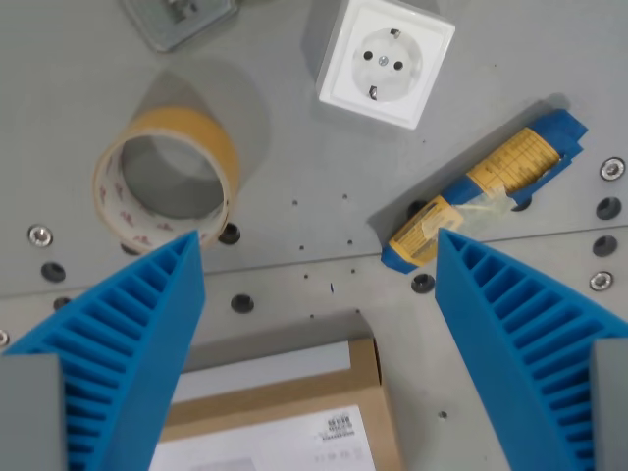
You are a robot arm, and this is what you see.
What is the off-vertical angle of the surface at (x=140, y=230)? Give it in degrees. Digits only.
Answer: 0
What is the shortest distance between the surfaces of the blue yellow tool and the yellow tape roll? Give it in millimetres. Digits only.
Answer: 108
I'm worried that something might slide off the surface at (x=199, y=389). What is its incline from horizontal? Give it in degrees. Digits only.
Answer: 87
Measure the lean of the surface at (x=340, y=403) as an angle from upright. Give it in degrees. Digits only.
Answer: 83
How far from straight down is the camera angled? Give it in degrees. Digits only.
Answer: 26
